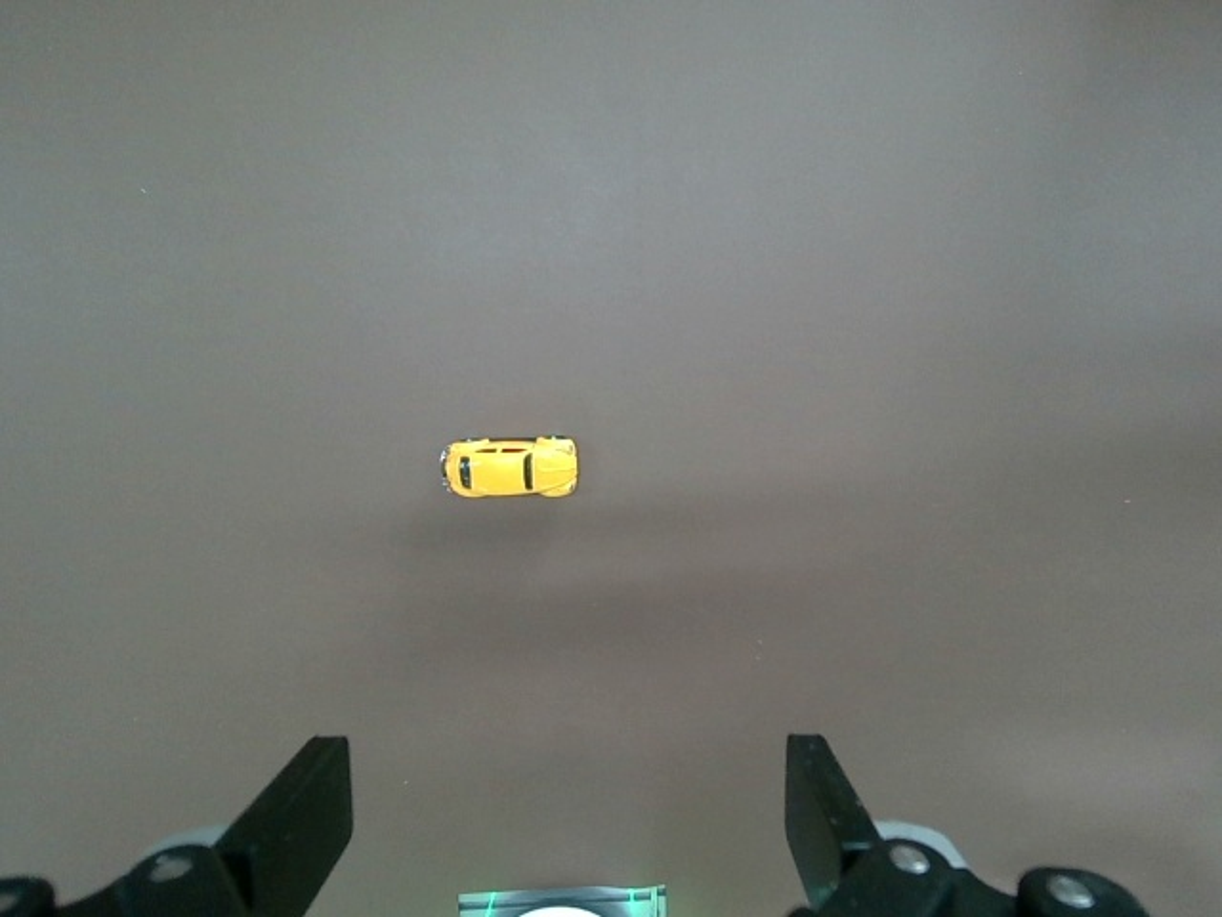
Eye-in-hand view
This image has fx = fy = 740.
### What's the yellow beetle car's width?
2 inches

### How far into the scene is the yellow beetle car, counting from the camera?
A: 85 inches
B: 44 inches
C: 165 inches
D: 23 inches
D: 23 inches

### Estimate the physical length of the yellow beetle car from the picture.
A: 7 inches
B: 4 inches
B: 4 inches

